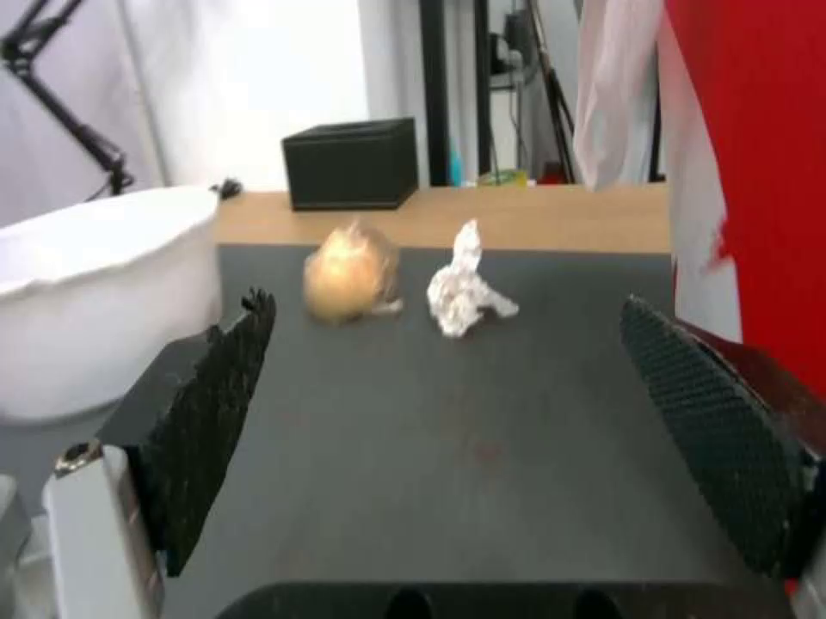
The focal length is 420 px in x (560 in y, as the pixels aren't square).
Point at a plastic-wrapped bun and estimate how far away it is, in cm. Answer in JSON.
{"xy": [351, 272], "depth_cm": 38.8}
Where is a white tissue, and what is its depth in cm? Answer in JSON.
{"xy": [460, 293], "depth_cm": 37.3}
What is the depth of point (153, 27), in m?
0.882
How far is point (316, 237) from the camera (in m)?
0.616
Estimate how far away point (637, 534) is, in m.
0.208
